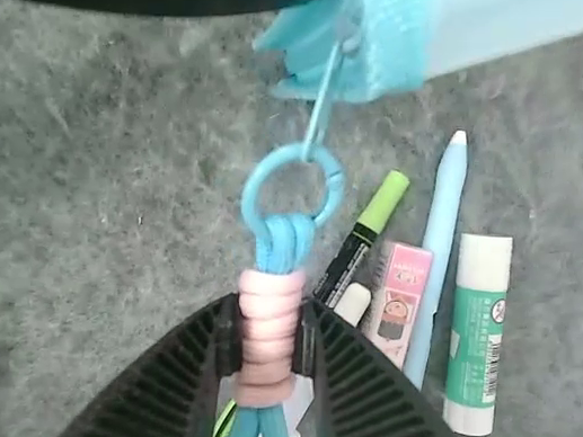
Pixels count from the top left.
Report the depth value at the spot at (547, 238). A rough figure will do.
9in.
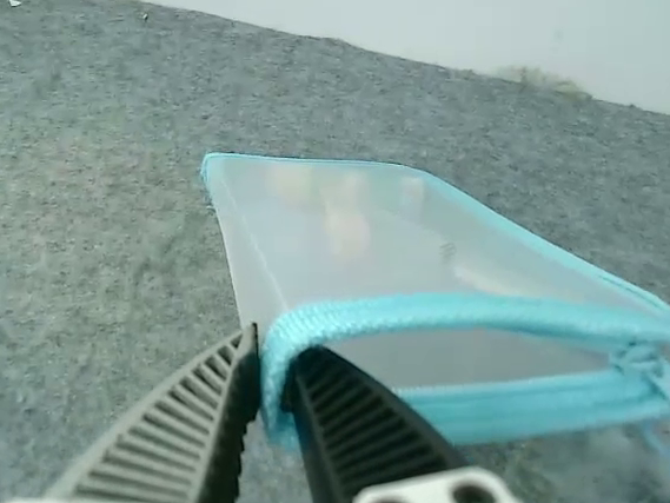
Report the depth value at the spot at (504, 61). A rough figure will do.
14in.
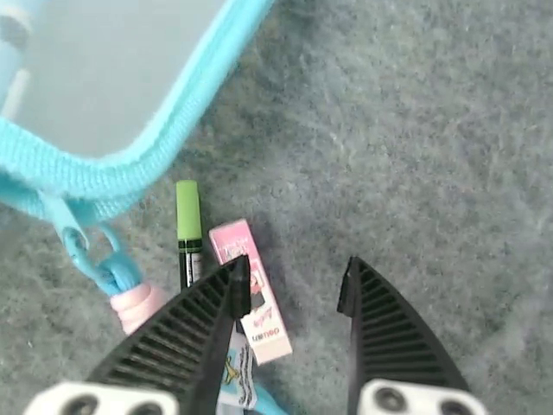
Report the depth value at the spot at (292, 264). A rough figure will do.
7in.
